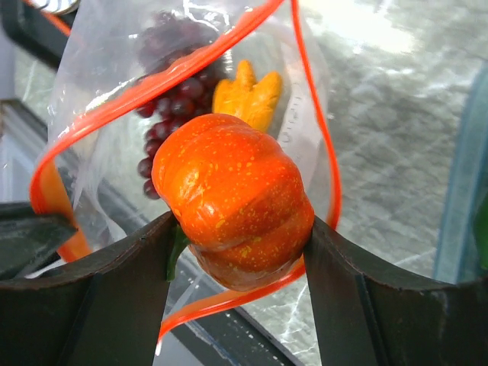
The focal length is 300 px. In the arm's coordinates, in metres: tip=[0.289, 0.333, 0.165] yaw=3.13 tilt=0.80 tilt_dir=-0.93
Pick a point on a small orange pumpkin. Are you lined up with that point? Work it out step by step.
Small orange pumpkin: pixel (231, 187)
Spot straight below the gripper: (239, 218)
Error right in the image ≈ 0.019 m, after correcting for the viewing angle (in raw pixels, the point is left of the landing spot)
Error up in the image ≈ 0.026 m
Image right, in the arm's axes = (cos(yaw), sin(yaw)) = (cos(3.13), sin(3.13)) = (-1.000, 0.012)
Image up, in the arm's axes = (-sin(yaw), cos(yaw)) = (-0.012, -1.000)
Move = error right × image right + error up × image up = 0.019 × (-1.000, 0.012) + 0.026 × (-0.012, -1.000) = (-0.019, -0.026) m
Target = tip + move = (0.289, 0.333) + (-0.019, -0.026) = (0.270, 0.307) m
Length of the move = √((-0.019)² + (-0.026)²) = 0.032 m
Lined up (within 0.02 m)? 0.032 ≥ 0.02, so no
